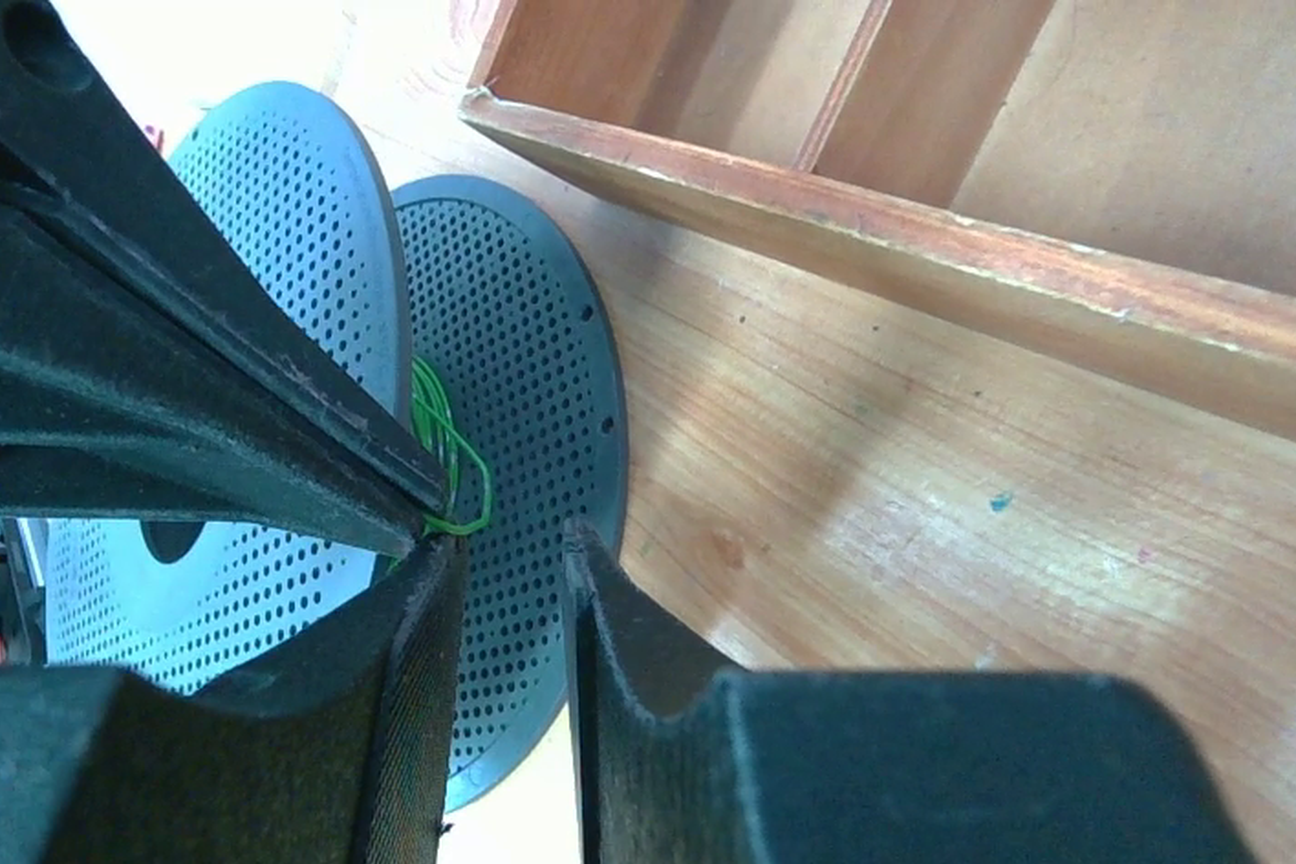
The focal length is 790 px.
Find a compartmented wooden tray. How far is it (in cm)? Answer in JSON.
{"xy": [1036, 165], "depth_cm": 13.1}
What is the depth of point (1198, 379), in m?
0.096
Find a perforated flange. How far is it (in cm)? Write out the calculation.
Pixel: (513, 337)
Endpoints: (499, 185), (546, 728)
Apparent span = sqrt((546 - 499)**2 + (728 - 185)**2) = 545 px
Physical span ~ 14.9 cm
Distance = focal length * physical span / apparent span = 790 * 14.9 / 545 = 21.6 cm
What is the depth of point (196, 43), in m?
0.438
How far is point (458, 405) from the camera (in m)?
0.229
